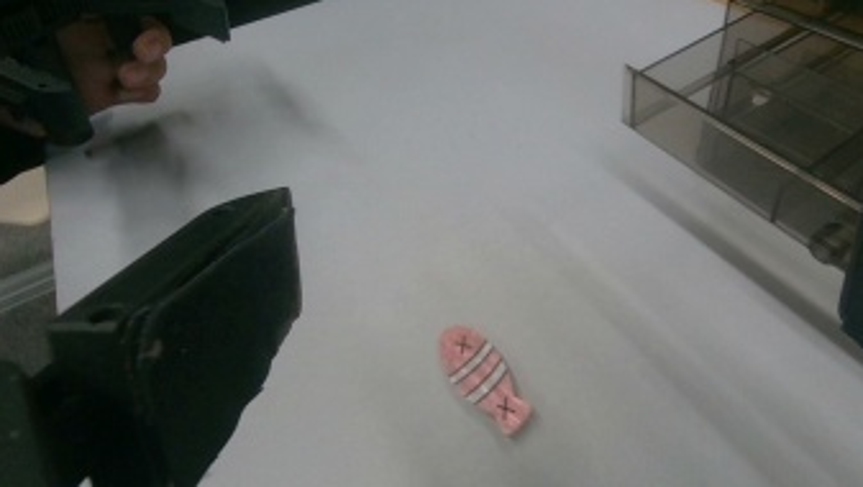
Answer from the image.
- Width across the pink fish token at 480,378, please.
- approx. 2.1 centimeters
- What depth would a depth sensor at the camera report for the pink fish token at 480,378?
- approx. 23.7 centimeters
